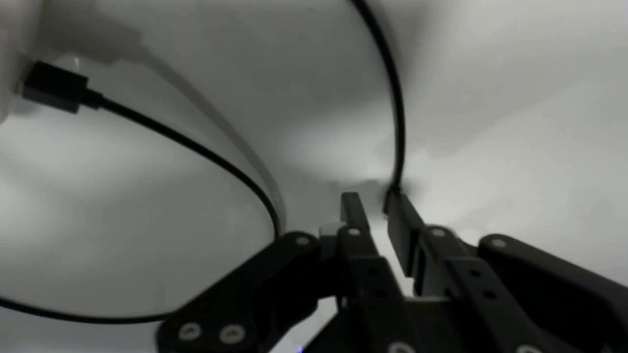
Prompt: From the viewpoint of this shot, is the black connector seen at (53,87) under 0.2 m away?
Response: yes

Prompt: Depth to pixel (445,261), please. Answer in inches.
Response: approx. 4.2 in

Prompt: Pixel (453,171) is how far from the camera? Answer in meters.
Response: approx. 0.214 m

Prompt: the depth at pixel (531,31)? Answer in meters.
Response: approx. 0.154 m

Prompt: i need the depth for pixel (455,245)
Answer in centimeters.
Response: approx. 12.0 cm

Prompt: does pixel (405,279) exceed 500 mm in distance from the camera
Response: no

